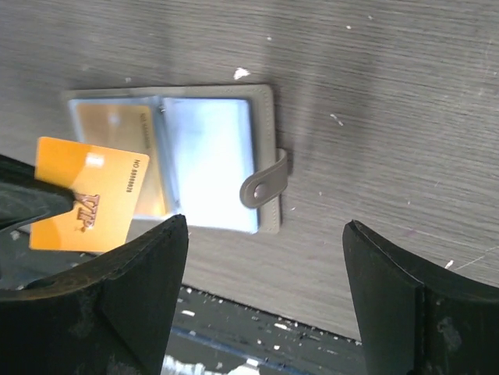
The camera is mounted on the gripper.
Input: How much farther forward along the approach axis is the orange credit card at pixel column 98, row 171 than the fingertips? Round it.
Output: Approx. 5 centimetres.
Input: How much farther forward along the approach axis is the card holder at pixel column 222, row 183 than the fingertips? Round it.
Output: Approx. 7 centimetres.
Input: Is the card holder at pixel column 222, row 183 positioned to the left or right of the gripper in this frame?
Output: Going by the photo, left.
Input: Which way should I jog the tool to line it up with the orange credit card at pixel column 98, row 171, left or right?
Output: Left, no doubt.
